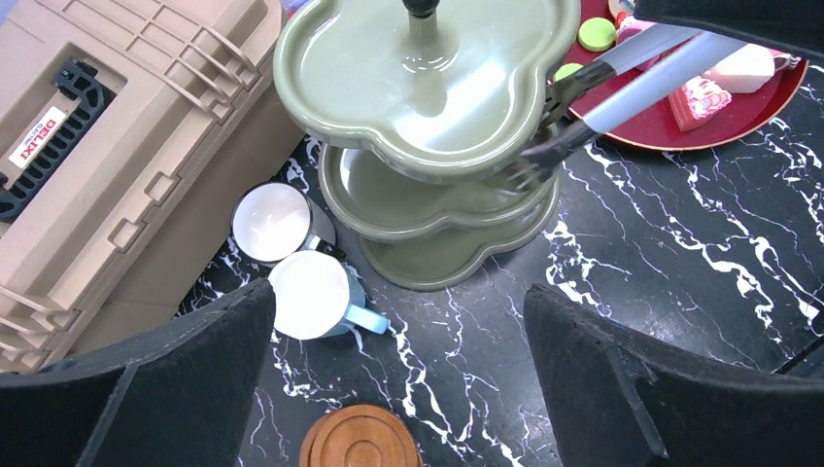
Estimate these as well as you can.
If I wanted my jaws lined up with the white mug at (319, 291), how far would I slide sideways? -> left 3.0 in
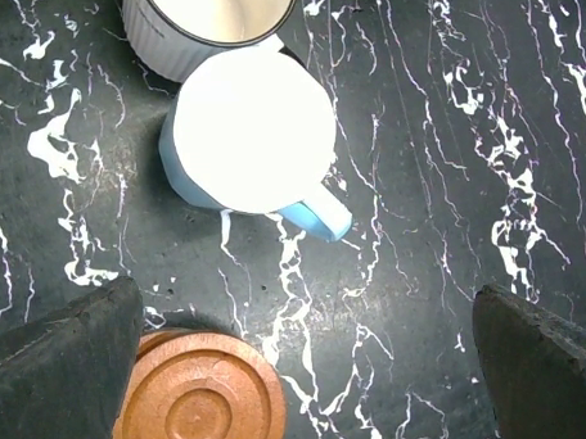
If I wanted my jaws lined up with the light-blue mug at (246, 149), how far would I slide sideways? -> left 1.2 in
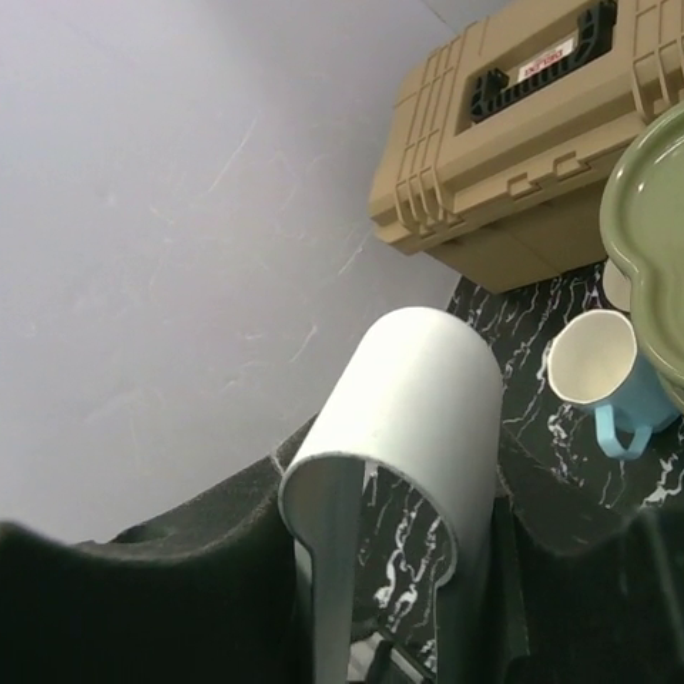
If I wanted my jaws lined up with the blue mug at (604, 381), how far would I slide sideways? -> right 5.5 in
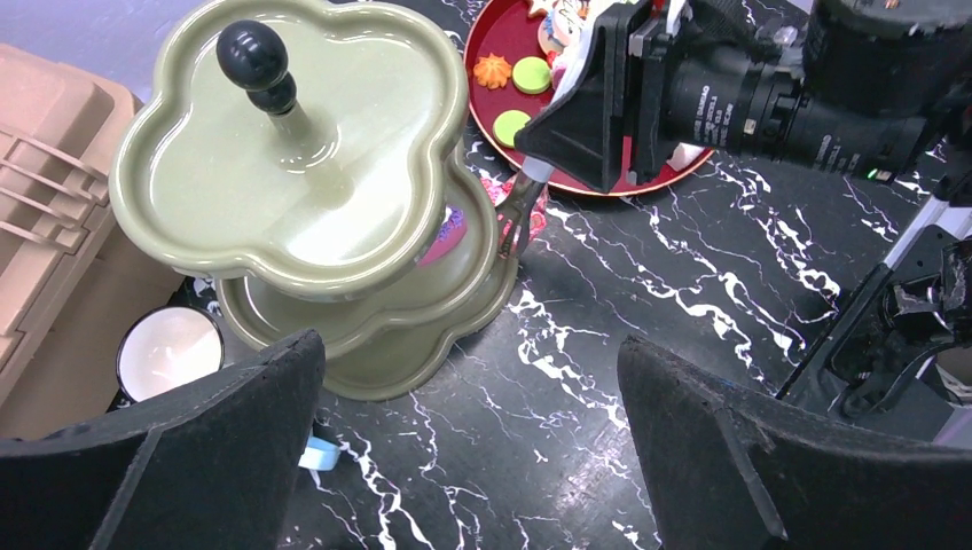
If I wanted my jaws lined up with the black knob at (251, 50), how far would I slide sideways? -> left 3.7 in
